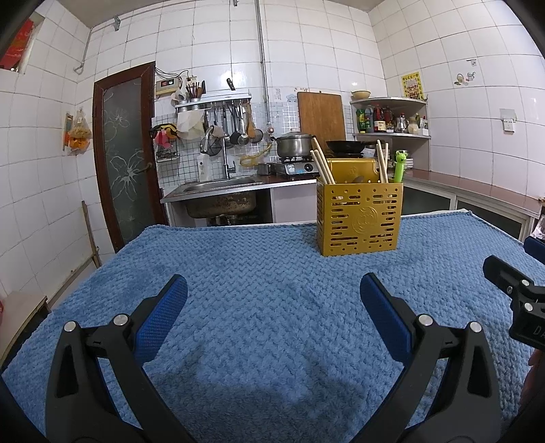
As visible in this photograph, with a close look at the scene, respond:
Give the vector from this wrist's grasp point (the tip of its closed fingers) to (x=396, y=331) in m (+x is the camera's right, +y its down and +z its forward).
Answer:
(0.047, 0.008, -0.070)

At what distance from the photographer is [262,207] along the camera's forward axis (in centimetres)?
131.5

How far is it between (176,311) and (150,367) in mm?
150

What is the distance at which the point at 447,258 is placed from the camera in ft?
0.94

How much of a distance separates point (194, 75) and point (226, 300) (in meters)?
1.75

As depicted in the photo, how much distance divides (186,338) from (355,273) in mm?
254

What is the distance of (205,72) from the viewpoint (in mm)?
1354

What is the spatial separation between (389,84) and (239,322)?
246.8cm

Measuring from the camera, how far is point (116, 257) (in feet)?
1.22

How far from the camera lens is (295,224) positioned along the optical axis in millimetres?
512

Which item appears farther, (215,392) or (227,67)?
(227,67)

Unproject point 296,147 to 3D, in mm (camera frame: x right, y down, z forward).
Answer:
(157, -452, 1303)

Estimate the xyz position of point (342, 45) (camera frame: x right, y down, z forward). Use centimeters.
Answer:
(71.0, -172.5, 150.1)

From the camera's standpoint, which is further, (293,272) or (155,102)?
(155,102)

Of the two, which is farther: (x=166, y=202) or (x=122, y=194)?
(x=122, y=194)

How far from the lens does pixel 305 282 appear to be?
292 millimetres

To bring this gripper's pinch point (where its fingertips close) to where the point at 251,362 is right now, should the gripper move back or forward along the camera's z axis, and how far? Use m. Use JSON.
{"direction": "forward", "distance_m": 0.040}

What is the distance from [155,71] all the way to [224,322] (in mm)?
1919

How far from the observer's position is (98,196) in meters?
1.41

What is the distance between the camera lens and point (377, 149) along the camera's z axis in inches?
15.20

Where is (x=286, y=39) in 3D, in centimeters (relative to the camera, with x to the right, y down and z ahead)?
(13.3, -160.1, 139.2)

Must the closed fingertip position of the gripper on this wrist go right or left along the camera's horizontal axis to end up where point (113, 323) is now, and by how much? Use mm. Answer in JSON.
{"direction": "left", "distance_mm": 61}

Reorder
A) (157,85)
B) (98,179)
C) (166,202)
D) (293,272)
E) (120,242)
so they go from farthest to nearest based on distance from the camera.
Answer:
(120,242) > (98,179) > (157,85) > (166,202) > (293,272)

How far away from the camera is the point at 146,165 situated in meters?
1.47

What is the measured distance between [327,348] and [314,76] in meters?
1.98

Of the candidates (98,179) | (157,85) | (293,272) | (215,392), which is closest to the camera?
(215,392)

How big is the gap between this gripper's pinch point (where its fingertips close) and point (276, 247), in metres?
0.28
